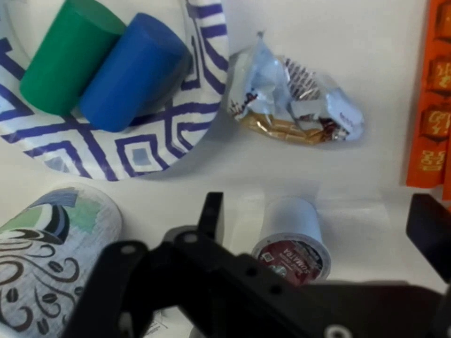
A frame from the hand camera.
The maximum extent of the blue cylinder near column 135, row 70 is roughly 6.6 centimeters.
From the viewpoint of this photo, the white pod is 19.8 centimeters away.
The estimated distance from the green cylinder near column 72, row 56 to the white pod near column 292, row 234 is 15.1 centimeters.
The crumpled wrapper appears at a camera distance of 18.3 centimeters.
